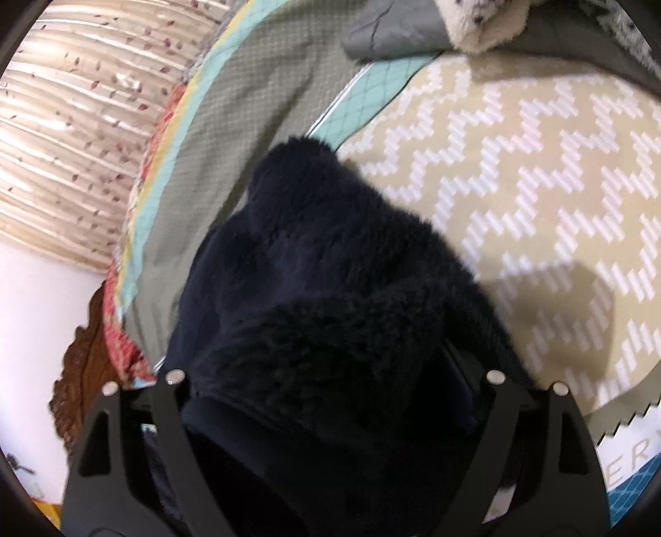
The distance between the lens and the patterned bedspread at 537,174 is 10 cm.
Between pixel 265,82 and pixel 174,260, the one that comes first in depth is pixel 265,82.
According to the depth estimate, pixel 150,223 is 50 cm from the camera.
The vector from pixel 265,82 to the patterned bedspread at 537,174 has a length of 38 cm.
